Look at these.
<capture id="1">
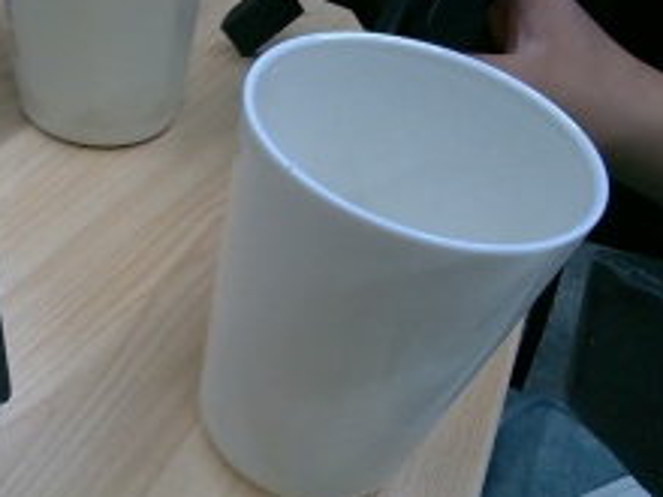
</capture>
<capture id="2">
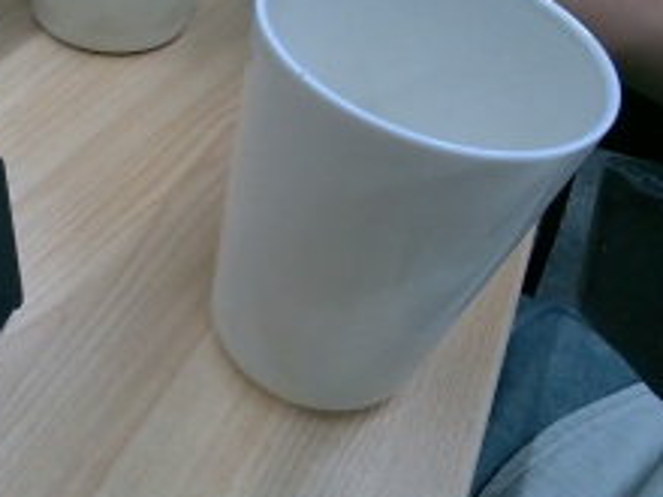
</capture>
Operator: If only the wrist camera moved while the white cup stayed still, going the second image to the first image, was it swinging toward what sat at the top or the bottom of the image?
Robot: the top
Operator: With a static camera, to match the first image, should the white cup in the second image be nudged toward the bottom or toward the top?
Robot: toward the bottom
